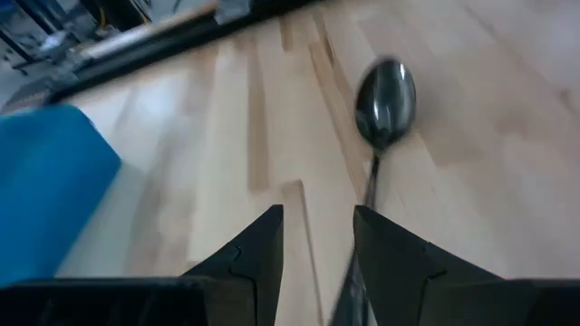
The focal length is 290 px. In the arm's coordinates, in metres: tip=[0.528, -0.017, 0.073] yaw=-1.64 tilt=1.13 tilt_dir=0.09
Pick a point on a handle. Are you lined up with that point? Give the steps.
Handle: at (367, 192)
Where the gripper would land, going straight down: (351, 284)
Offset right in the picture ≈ 0.018 m
Offset up in the picture ≈ 0.055 m
Picture right, in the arm's axes = (cos(yaw), sin(yaw)) = (cos(-1.64), sin(-1.64)) = (-0.069, -0.998)
Picture up, in the arm's axes = (-sin(yaw), cos(yaw)) = (0.998, -0.069)
Move = offset right × picture right + offset up × picture up = 0.018 × (-0.069, -0.998) + 0.055 × (0.998, -0.069) = (0.054, -0.022) m
Goal = tip + move = (0.528, -0.017) + (0.054, -0.022) = (0.582, -0.039) m
Distance to move = √(0.054² + (-0.022)²) = 0.058 m
Lined up (within 0.02 m)? 0.058 ≥ 0.02, so no
